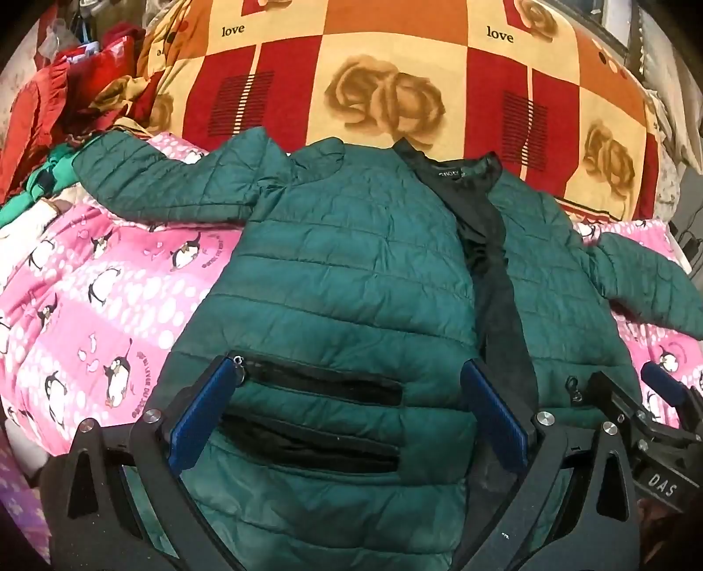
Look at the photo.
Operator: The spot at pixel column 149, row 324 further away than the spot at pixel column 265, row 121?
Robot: no
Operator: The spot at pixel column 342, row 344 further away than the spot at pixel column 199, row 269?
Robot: no
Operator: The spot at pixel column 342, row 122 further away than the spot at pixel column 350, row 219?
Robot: yes
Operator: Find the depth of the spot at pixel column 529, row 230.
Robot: around 31.8 centimetres
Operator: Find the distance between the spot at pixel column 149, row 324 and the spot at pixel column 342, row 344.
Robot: around 16.6 centimetres
